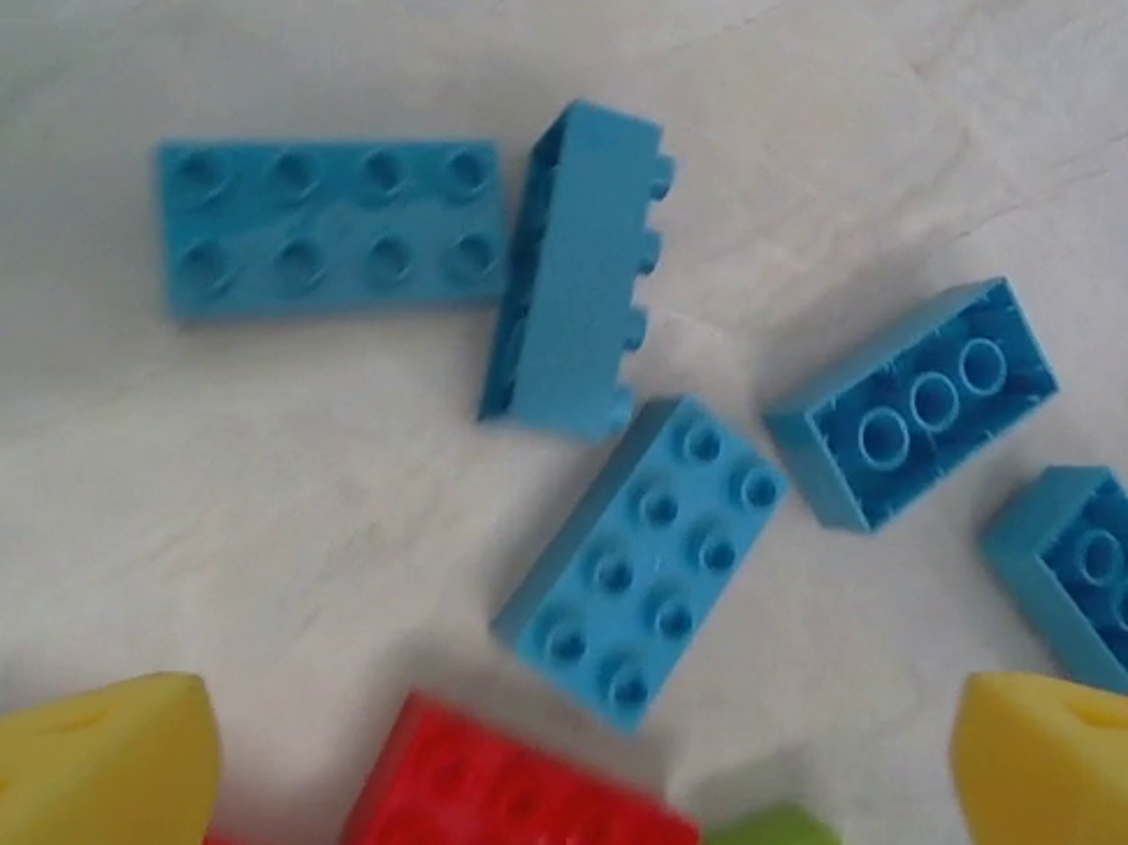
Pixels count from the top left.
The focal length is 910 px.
How wide do my fingers need to spread to hold the blue lego at pixel 606,611, in mm?
Answer: Roughly 34 mm.
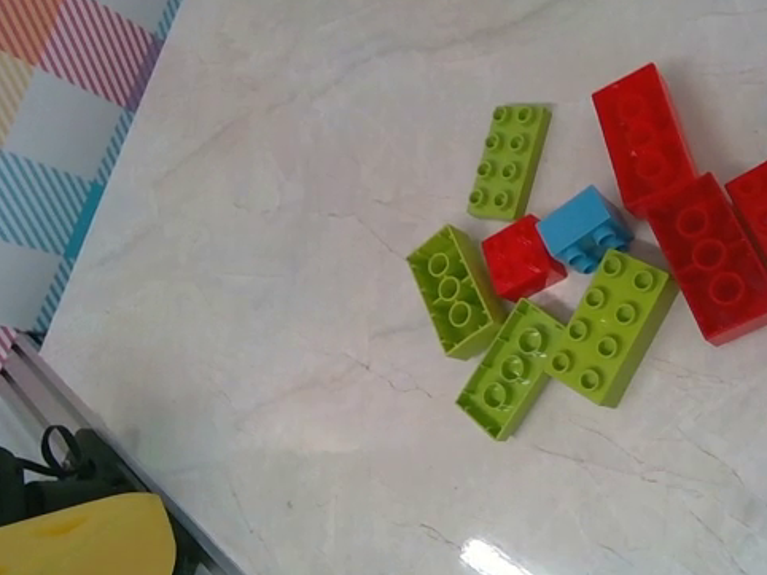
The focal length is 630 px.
How wide do my fingers need to spread to hold the lime green lego at pixel 447,268, in mm?
Answer: Roughly 35 mm.
